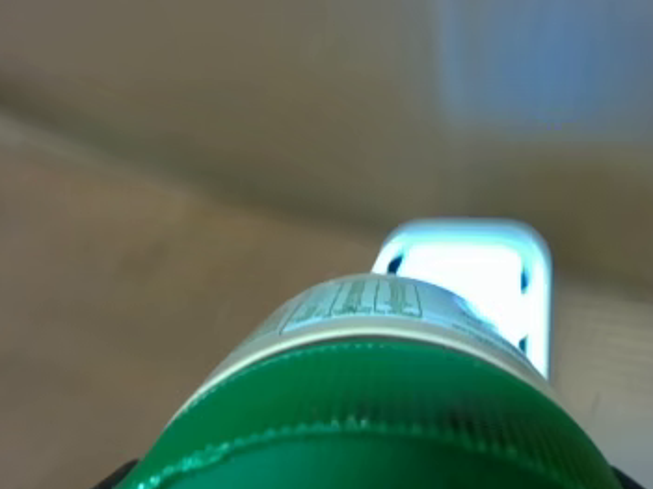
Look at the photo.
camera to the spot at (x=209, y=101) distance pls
roughly 16.5 inches
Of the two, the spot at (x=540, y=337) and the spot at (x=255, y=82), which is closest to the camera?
the spot at (x=540, y=337)
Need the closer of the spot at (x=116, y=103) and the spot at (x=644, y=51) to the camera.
the spot at (x=644, y=51)
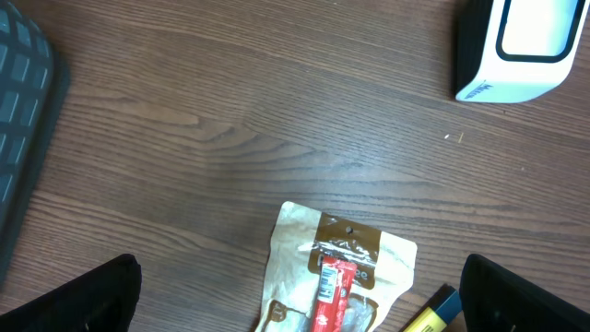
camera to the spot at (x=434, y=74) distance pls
roughly 13.3 inches
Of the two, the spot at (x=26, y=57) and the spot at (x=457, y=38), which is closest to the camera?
the spot at (x=26, y=57)
